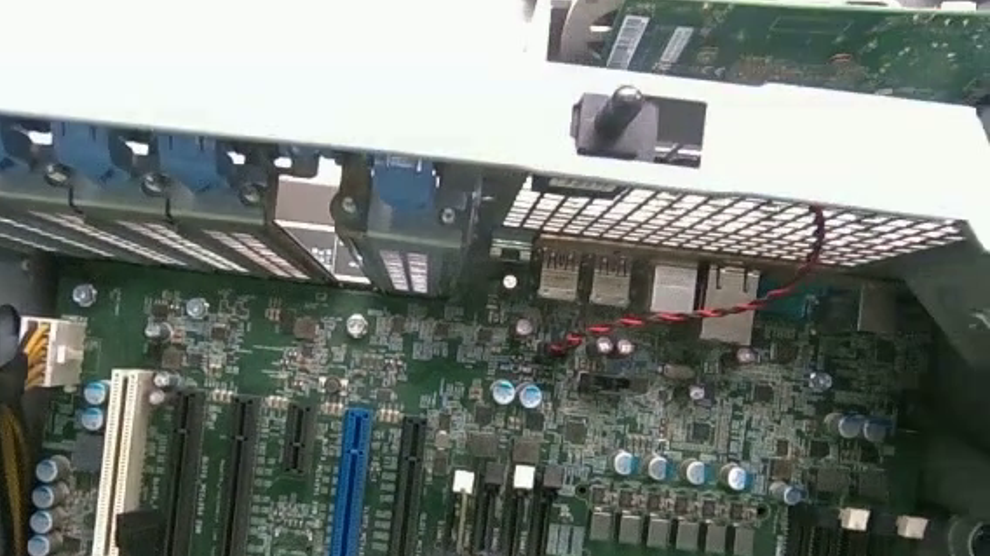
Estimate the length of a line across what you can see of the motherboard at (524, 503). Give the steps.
Actual size ≈ 31.7 cm
Endpoints: (35, 492), (906, 512)
Size in pixels = √((906 − 35)² + (512 − 492)²) = 871 px
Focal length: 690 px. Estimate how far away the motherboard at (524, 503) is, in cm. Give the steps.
Distance = focal length × actual size ÷ size in pixels = 690 × 31.7 ÷ 871 = 25.1 cm
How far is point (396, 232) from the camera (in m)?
0.141
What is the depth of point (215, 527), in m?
0.250
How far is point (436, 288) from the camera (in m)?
0.221
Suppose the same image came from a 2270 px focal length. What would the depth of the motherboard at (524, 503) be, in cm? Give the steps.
Distance = focal length × actual size ÷ size in pixels = 2270 × 31.7 ÷ 871 = 82.6 cm
